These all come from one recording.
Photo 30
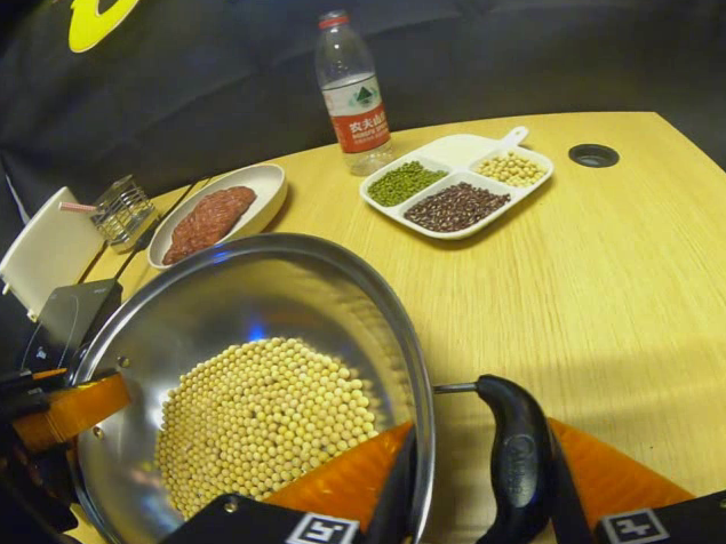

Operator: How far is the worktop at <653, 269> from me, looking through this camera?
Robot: 18.9 centimeters.
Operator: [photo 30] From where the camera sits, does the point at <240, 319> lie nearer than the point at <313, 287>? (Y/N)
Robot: N.
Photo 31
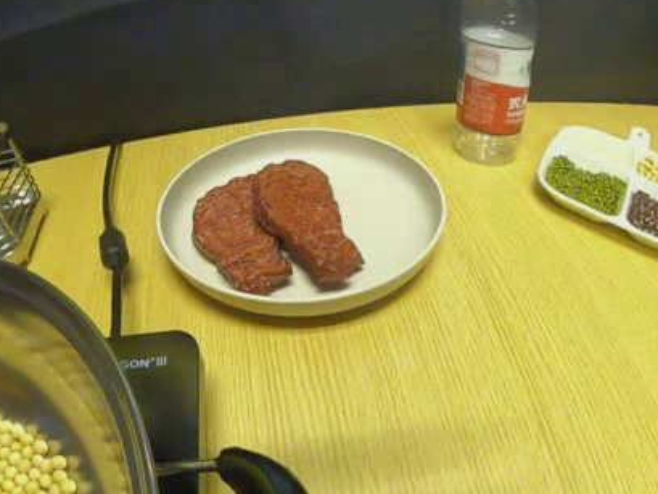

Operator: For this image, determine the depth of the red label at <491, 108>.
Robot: 41.9 centimeters.
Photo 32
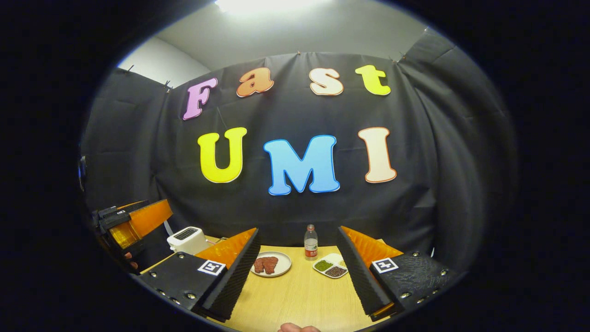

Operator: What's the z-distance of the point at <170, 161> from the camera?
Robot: 72.7 centimeters.
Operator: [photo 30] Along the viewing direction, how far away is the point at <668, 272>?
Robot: 18.2 centimeters.
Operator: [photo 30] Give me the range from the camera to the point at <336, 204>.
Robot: 40.4 centimeters.
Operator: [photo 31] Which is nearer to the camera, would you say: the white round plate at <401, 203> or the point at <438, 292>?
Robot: The point at <438, 292>.
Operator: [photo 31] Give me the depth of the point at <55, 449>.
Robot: 17.4 centimeters.
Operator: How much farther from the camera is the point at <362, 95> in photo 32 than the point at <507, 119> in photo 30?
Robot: 21.8 centimeters.
